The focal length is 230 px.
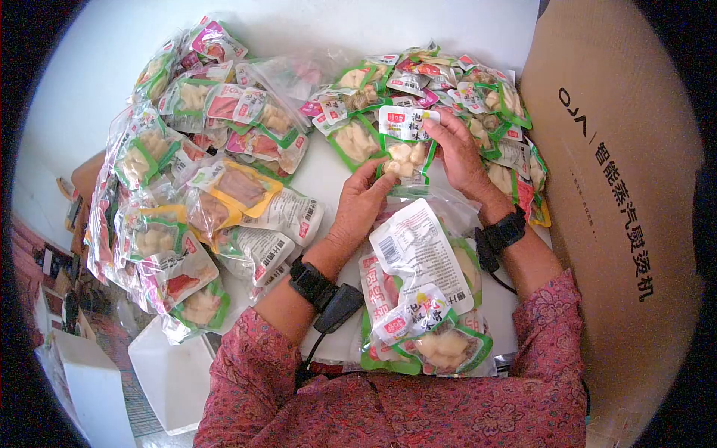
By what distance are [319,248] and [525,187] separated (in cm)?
36.3

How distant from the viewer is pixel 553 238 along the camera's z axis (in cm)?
31.2

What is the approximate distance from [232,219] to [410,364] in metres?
0.284

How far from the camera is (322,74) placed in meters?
0.446

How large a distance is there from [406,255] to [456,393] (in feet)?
0.628

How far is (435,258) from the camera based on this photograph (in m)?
0.230

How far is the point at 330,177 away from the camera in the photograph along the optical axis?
401 millimetres

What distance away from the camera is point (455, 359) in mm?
202

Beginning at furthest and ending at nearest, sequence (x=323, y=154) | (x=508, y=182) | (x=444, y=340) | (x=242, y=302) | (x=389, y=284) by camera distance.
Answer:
(x=323, y=154), (x=508, y=182), (x=242, y=302), (x=389, y=284), (x=444, y=340)

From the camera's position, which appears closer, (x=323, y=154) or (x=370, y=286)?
(x=370, y=286)

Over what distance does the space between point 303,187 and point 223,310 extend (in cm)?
23.4

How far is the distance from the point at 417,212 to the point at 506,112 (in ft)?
0.929

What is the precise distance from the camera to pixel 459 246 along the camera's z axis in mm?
279

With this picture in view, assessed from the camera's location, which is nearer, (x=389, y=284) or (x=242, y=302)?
(x=389, y=284)

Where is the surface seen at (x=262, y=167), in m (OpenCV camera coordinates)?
(-0.170, -0.097, 0.358)

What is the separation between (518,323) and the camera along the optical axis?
0.836ft

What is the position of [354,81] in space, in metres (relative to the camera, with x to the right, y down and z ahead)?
(-0.015, -0.275, 0.382)

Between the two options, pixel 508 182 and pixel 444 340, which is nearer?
pixel 444 340

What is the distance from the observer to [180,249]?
0.797 feet

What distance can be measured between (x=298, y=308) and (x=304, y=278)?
0.038 m

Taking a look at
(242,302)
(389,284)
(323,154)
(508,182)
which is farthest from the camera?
(323,154)

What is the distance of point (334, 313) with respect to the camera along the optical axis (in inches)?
10.52

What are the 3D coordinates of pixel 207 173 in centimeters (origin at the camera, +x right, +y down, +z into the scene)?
(-22.6, -7.3, 27.4)
